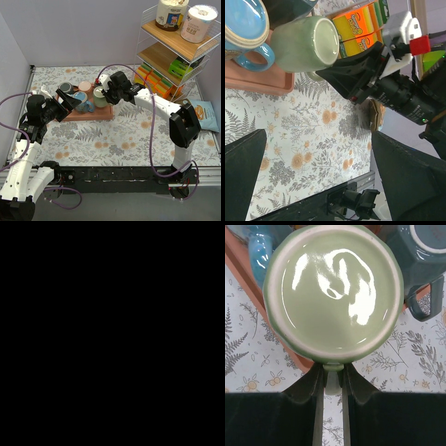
distance camera the blue butterfly mug located at (227,27)
Spell it out.
eight inches
Need depth of pixel (398,29) from the camera. Spell it out.
eight inches
What's the depth of pixel (303,198) in this frame? Spell it out.
nineteen inches
Along the viewing direction, how far away is pixel (397,202)? Spell it out.
four inches
Which one's nearer, pixel (407,44) or pixel (291,46)?
pixel (407,44)
